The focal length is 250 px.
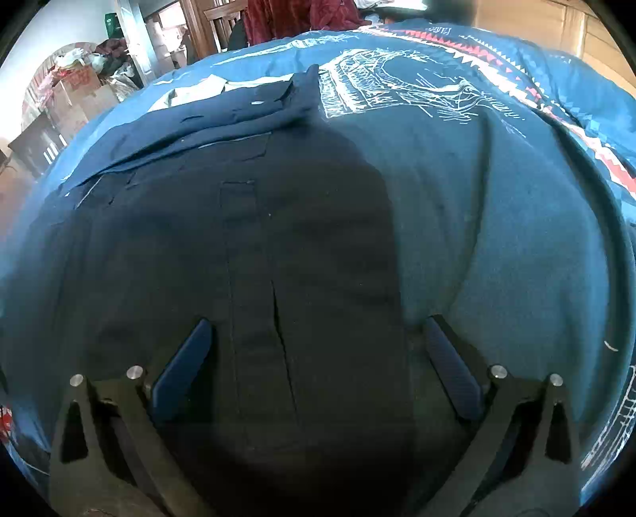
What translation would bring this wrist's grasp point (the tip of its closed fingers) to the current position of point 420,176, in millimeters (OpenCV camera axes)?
(66, -85, 7)

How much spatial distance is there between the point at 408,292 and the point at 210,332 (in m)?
0.09

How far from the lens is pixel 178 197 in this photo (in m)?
0.15

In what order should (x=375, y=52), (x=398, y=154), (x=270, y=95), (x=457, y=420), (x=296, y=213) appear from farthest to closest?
(x=375, y=52)
(x=270, y=95)
(x=398, y=154)
(x=296, y=213)
(x=457, y=420)

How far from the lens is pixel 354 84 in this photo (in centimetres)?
24.9

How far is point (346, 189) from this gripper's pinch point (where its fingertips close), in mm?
75

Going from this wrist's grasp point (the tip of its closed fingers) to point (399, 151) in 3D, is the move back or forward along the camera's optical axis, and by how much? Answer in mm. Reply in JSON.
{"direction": "forward", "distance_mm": 23}

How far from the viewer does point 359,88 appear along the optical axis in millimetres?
238

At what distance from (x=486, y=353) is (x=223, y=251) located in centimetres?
13.4

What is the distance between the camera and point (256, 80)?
0.34 metres

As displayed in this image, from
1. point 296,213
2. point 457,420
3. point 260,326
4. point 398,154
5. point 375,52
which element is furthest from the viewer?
point 375,52

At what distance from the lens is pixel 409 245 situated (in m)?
0.11

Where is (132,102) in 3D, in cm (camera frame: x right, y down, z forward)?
(-59.0, -49.6, 52.0)

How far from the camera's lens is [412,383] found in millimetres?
79

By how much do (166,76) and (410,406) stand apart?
1.28m

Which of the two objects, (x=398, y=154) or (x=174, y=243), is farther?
(x=398, y=154)

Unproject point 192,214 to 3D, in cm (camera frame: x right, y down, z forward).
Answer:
(-7.4, -2.5, 13.7)

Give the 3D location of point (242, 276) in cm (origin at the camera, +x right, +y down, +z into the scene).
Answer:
(-3.4, 1.1, 11.3)

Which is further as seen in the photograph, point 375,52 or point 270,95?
point 375,52

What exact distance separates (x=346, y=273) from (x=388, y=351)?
0.04 metres

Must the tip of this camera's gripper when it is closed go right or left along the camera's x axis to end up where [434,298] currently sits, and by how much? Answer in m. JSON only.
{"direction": "right", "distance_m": 0.052}

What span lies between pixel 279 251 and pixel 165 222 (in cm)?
8.3

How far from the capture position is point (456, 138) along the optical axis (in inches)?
5.73

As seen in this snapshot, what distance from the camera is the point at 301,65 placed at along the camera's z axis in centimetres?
34.3

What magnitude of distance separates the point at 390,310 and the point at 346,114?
183mm

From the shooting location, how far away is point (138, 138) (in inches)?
9.90

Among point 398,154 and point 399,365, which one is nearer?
point 399,365
